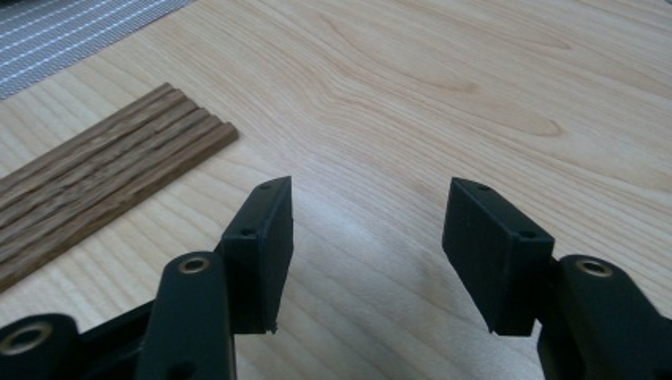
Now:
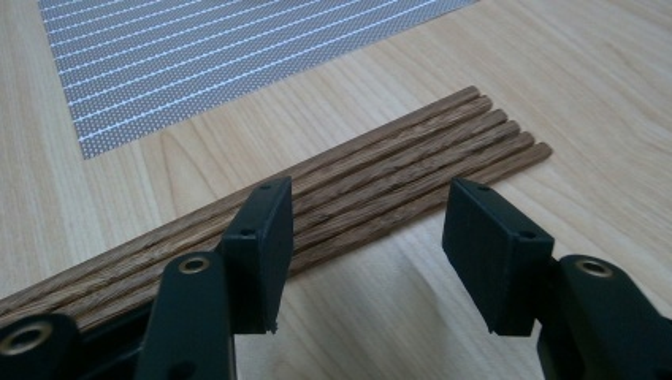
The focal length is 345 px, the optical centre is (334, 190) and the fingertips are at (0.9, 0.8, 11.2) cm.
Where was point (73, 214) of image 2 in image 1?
out of view
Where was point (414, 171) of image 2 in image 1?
[84, 186]
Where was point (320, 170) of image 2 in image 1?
out of view
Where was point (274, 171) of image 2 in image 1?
out of view
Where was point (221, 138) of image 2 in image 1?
out of view
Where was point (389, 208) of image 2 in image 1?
[46, 233]
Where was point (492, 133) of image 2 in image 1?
[176, 125]
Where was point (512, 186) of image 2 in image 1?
[202, 172]
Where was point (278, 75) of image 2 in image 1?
out of view
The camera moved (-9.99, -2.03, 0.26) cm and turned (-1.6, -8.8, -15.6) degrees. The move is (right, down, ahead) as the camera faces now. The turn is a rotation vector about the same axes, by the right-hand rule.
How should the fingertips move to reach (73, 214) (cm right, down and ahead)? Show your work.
Match in image 1: out of view, so can't triangulate
Depth by eye ~ 13.1 cm
Right of the camera = (x - centre x) * depth / focal length = (73 - 334) * 13.1 / 345 = -9.9 cm
Down from the camera = (y - centre y) * depth / focal length = (214 - 190) * 13.1 / 345 = 0.9 cm
From the fingertips = (right, down, depth) - fingertips = (-9.9, 0.9, 13.1) - (0.9, 0.8, 11.2) = (-10.8, 0.1, 1.9) cm
Between the fingers? no
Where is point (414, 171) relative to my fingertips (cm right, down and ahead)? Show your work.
Match in image 1: (84, 186)
Lens distortion: small
Without the rotation = (84, 186) rotated by (1.6, 8.8, 15.6) degrees = (166, 123)
Shift in x = 166 - 414 = -248 px
Pixels from centre = 166 - 334 = -168 px
Depth = (focal length * move right - pixels from centre * move ahead) / shift = (345 * (-9.99) - (-168) * 0.26) / (-248) = (-3446.55 - (-43.68)) / (-248) = -3402.87 / (-248) = 13.7 cm
Right of the camera = (x - centre x) * depth / focal length = (414 - 334) * 13.7 / 345 = 3.2 cm
Down from the camera = (y - centre y) * depth / focal length = (171 - 190) * 13.7 / 345 = -0.8 cm
From the fingertips = (right, down, depth) - fingertips = (3.2, -0.8, 13.7) - (0.9, 0.8, 11.2) = (2.3, -1.6, 2.5) cm
Between the fingers? no
